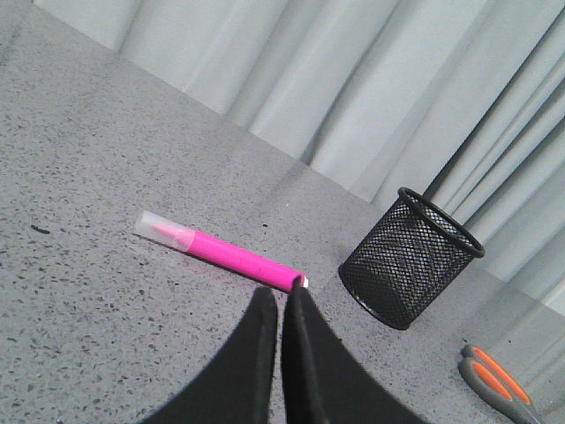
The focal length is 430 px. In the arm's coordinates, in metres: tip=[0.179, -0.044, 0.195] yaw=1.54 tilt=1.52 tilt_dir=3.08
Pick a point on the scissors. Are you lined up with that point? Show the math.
Scissors: pixel (481, 371)
Going straight down, the gripper lands: below the picture
Offset right in the picture ≈ 0.263 m
Offset up in the picture ≈ 0.193 m
Picture right, in the arm's axes = (cos(yaw), sin(yaw)) = (cos(1.54), sin(1.54)) = (0.031, 1.000)
Picture up, in the arm's axes = (-sin(yaw), cos(yaw)) = (-1.000, 0.031)
Move = offset right × picture right + offset up × picture up = 0.263 × (0.031, 1.000) + 0.193 × (-1.000, 0.031) = (-0.185, 0.269) m
Target = tip + move = (0.179, -0.044) + (-0.185, 0.269) = (-0.006, 0.225) m
Length of the move = √((-0.185)² + 0.269²) = 0.326 m
Lined up (within 0.02 m)? 0.326 ≥ 0.02, so no
